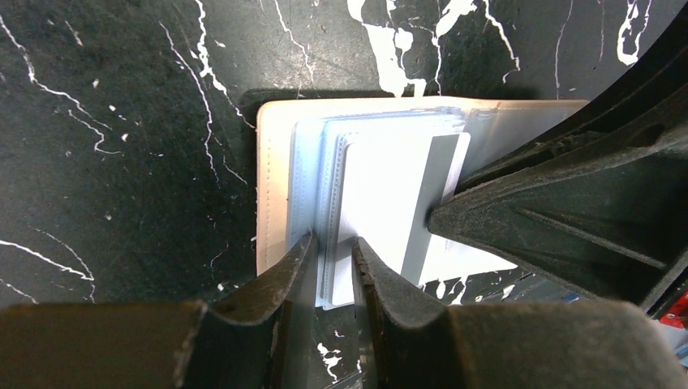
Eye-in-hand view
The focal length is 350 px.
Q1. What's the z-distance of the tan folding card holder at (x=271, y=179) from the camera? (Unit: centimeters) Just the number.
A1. 13.1

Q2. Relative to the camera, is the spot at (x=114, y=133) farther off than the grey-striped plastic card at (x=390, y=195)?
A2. no

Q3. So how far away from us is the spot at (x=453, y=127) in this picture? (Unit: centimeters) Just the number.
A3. 14.4

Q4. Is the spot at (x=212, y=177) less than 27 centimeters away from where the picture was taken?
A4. yes

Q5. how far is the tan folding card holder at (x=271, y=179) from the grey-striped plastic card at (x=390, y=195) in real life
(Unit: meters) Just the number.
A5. 0.049

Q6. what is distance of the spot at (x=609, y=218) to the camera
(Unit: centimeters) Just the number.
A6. 12.1

